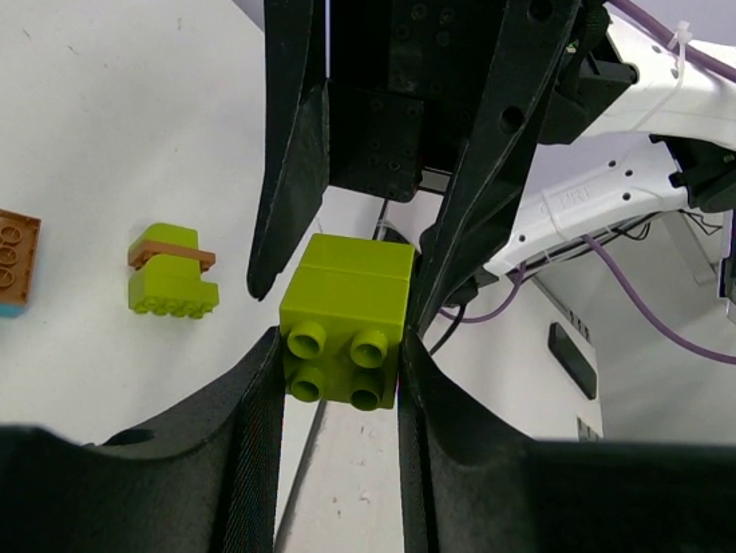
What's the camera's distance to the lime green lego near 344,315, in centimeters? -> roughly 12.9 cm
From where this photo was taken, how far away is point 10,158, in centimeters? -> roughly 39.2 cm
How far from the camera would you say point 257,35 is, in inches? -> roughly 27.1 in
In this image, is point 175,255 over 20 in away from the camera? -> nope
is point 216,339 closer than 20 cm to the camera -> nope
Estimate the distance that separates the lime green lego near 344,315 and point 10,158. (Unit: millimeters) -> roughly 388 mm
